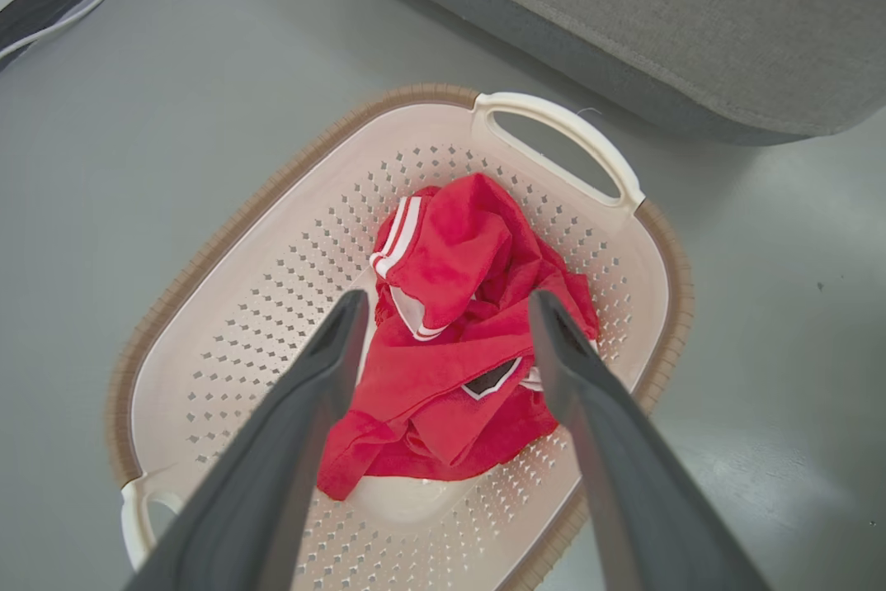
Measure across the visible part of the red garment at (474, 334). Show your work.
Actual size ≈ 20.0 cm
Edge pixels: (439, 479), (508, 195)
Apparent size = √((508 − 439)² + (479 − 195)²) = 292 px
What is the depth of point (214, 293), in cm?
23.1
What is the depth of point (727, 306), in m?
0.335
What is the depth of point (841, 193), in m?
0.359
